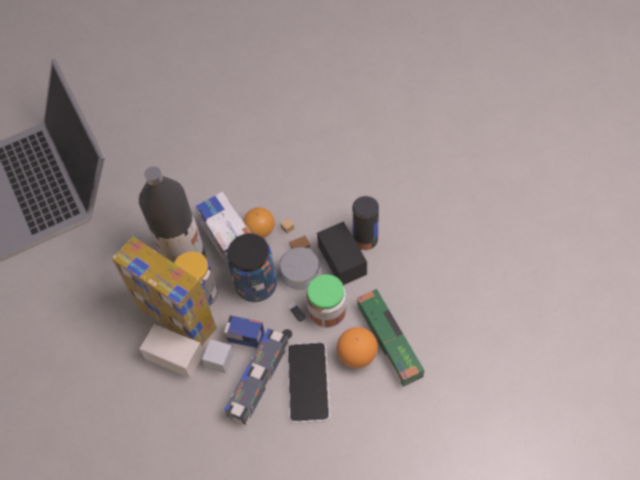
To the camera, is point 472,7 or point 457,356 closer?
point 457,356

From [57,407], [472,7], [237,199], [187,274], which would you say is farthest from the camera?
[472,7]

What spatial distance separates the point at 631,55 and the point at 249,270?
1082mm

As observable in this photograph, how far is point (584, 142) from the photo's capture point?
1850 mm

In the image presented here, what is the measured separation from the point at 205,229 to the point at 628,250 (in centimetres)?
87.9

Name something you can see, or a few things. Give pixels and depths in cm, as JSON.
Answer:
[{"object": "box", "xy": [244, 331], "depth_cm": 160.0}]

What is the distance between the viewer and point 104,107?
1967 millimetres

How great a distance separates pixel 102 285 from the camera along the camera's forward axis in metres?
1.723

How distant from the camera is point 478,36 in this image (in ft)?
6.645

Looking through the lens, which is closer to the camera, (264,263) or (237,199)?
(264,263)

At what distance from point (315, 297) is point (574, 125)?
0.751 meters

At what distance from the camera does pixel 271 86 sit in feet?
6.481

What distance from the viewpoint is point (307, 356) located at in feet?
5.289

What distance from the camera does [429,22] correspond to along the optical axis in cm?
205.7

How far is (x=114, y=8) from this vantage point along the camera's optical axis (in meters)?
2.133

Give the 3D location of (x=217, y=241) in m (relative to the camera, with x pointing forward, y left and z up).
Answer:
(1.681, 0.208, -0.003)

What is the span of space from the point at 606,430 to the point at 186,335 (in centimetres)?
80.4

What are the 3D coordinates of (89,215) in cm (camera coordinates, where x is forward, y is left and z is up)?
(178.6, 49.6, 5.3)
